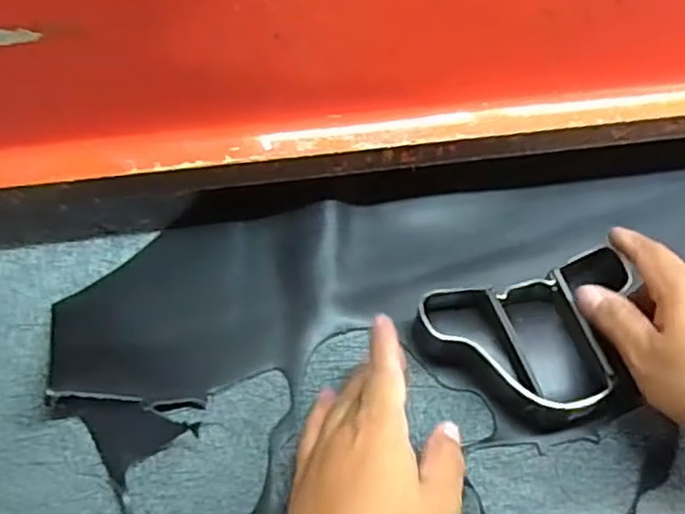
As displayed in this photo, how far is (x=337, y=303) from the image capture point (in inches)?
17.68

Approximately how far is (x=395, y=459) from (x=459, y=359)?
129 mm

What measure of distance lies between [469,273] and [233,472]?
198mm

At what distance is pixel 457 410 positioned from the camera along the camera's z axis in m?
0.414

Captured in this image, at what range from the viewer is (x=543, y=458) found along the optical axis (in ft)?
1.306

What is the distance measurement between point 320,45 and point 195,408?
8.93 inches

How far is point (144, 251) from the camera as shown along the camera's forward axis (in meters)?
0.466

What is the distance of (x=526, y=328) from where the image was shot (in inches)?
17.04

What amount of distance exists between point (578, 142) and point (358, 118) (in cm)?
15.3

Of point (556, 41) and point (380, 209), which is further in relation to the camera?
point (380, 209)

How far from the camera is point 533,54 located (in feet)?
1.385

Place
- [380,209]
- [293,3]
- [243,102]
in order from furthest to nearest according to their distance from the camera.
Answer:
[380,209], [243,102], [293,3]

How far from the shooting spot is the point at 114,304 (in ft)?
1.433

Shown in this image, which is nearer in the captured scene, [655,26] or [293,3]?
[293,3]

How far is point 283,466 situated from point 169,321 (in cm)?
11.8

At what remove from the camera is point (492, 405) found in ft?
1.368

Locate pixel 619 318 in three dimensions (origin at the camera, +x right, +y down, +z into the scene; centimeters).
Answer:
(15.5, 3.4, 38.0)

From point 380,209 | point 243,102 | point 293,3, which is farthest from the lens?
point 380,209

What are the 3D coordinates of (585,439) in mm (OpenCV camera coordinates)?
(145, 109, 404)

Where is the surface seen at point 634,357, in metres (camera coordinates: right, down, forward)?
(0.157, 0.054, 0.367)

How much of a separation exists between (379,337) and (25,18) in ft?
0.811

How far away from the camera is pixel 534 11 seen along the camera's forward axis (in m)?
0.397
